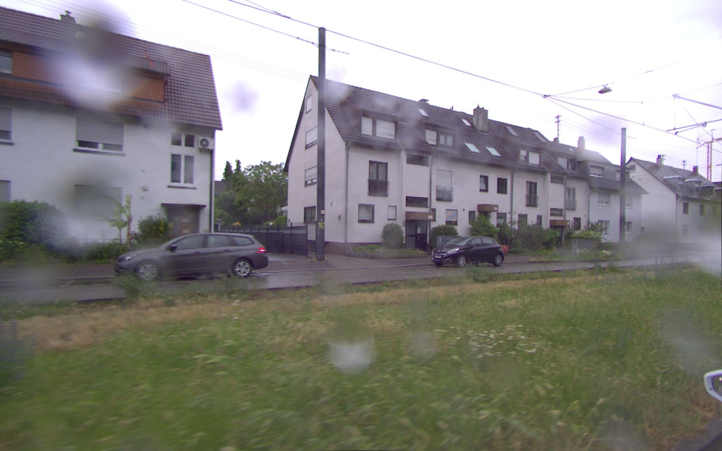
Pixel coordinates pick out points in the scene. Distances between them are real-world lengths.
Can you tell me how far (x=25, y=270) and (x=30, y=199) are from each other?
17.9 feet

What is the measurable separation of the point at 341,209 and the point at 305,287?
14.5 m

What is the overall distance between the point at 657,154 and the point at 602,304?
200 ft

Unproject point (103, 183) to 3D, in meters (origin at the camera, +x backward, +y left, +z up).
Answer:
(-16.84, 11.86, 1.97)

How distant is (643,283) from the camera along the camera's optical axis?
769 centimetres

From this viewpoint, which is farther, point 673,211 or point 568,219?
point 673,211

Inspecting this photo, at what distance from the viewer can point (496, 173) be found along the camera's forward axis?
3010cm

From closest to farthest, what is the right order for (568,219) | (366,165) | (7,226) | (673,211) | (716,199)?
(7,226)
(366,165)
(568,219)
(673,211)
(716,199)

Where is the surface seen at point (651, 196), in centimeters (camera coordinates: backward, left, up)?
(-4776, -3708, 389)

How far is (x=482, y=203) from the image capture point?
93.3 ft

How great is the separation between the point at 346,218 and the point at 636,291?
690 inches

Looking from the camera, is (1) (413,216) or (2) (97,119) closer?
(2) (97,119)

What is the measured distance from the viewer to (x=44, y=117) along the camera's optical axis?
15782 mm

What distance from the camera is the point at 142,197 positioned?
17.6 meters

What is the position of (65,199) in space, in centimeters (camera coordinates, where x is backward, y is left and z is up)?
(-1619, 1302, 119)

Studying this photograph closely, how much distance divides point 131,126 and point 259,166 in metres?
48.3

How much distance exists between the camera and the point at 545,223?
32.8 meters

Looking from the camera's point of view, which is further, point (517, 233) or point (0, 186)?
point (517, 233)

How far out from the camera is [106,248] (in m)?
14.9

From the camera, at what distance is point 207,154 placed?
19.0 m

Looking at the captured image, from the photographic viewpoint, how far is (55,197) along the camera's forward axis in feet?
52.5

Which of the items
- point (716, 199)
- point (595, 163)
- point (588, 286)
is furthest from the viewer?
point (716, 199)

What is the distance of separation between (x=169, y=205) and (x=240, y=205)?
47323 millimetres
